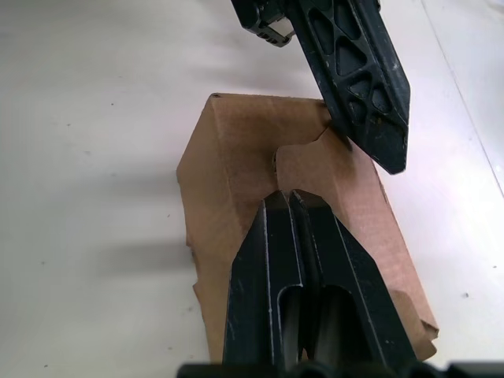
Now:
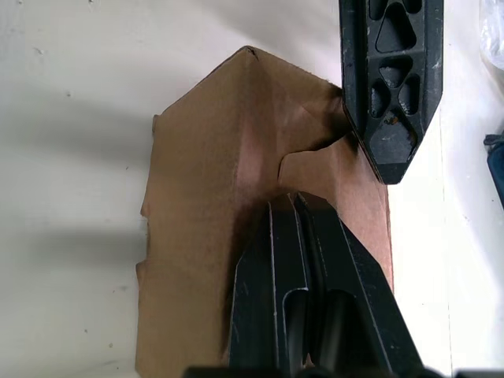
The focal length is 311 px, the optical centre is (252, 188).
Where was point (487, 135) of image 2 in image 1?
out of view
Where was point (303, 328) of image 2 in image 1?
on the gripper
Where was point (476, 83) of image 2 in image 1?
[490, 30]
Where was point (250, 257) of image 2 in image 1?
on the gripper
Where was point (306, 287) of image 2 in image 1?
on the gripper
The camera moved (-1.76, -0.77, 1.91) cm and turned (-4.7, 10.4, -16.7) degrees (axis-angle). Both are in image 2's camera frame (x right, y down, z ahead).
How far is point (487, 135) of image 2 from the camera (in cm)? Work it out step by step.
In image 1: out of view, so can't triangulate
Depth ≈ 33.9 cm
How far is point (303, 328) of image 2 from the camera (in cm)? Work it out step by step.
In image 1: it moves with the camera, so can't triangulate
Depth ≈ 6.1 cm
